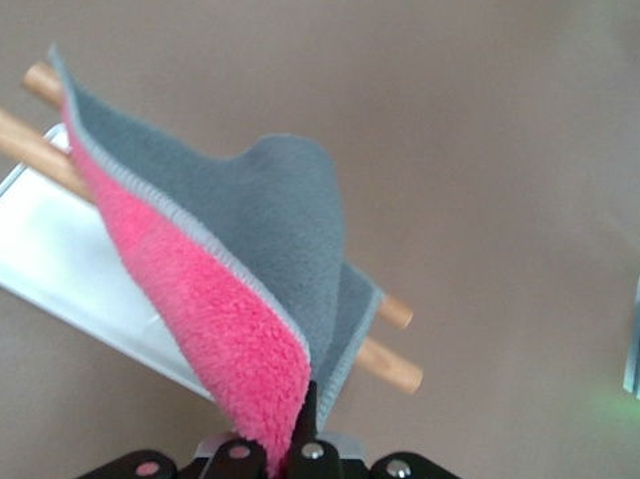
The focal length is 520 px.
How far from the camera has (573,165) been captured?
0.60 meters

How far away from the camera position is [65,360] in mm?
309

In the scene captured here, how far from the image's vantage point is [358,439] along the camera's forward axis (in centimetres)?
38.5

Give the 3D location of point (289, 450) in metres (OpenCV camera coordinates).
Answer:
(-0.007, 0.048, 0.121)

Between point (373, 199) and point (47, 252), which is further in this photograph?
point (373, 199)

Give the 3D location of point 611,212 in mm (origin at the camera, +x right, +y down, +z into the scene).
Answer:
(343, -32, 607)

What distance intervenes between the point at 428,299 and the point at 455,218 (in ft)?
0.29

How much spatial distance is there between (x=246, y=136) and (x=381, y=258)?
0.15m

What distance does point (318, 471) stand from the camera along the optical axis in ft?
0.36

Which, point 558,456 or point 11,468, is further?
point 558,456

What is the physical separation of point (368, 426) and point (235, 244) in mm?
254

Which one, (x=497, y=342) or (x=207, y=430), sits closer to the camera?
(x=207, y=430)

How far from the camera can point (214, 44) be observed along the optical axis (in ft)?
1.34

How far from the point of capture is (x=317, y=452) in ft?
0.39

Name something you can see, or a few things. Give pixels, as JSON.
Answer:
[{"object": "towel", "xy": [251, 263]}]

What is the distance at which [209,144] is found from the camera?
386 millimetres

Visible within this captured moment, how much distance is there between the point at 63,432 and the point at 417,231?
306mm

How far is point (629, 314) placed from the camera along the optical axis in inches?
22.59
